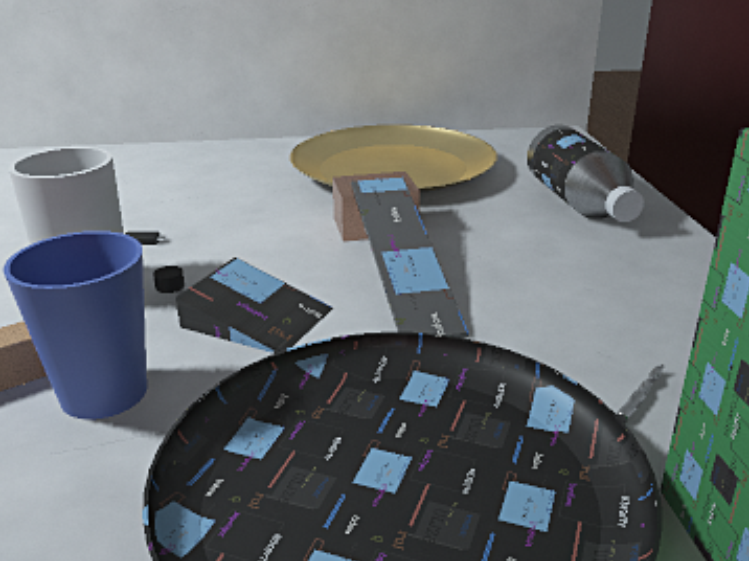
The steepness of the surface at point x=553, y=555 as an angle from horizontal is 0 deg.
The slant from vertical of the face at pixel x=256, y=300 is 74 deg.
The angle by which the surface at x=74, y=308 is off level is 83 deg.
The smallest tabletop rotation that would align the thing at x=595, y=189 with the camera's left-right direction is 78 deg.
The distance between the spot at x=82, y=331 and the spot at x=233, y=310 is 13.8 centimeters.
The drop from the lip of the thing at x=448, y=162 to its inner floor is 1.6 centimeters.
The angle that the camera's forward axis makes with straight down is 63 deg.
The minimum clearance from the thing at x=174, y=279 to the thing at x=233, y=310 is 3.7 centimeters.
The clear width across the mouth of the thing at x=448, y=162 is 22.8 centimeters.
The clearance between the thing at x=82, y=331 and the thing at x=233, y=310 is 5.7 centimeters.
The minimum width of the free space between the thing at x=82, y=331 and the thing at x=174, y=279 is 10.6 centimeters.
